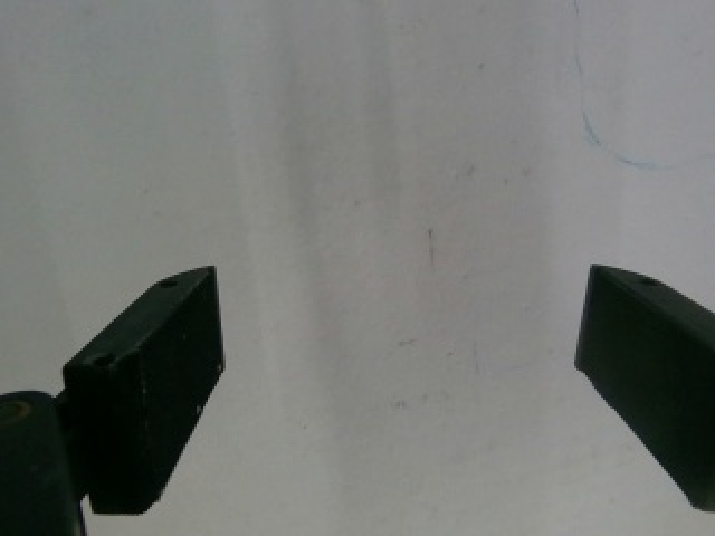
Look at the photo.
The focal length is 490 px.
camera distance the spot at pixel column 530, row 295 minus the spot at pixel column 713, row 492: 13 cm.
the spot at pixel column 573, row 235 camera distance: 19 cm.
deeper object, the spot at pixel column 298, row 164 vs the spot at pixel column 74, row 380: The spot at pixel column 298, row 164.
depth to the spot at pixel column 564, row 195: 19 cm.
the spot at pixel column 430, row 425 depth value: 21 cm.
